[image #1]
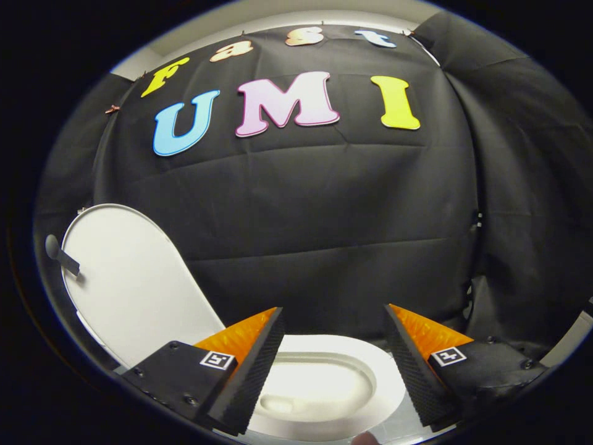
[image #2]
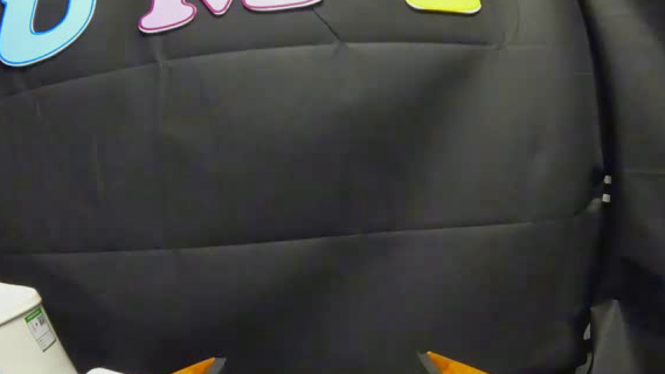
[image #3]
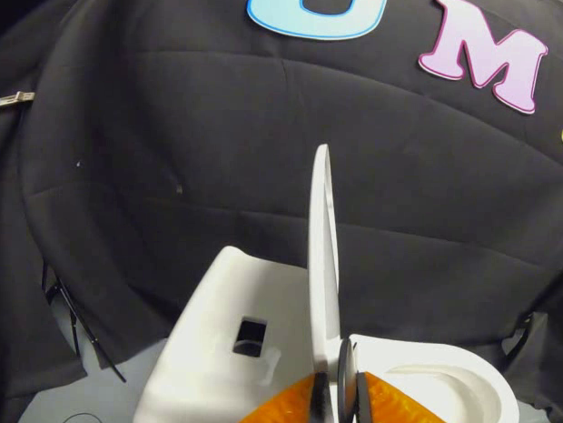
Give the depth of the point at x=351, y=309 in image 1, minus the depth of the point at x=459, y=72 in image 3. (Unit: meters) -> 0.205
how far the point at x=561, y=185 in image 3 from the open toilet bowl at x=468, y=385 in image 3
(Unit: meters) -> 0.730
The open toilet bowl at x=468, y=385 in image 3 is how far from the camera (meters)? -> 0.458
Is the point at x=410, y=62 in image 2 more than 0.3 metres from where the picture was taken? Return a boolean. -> true
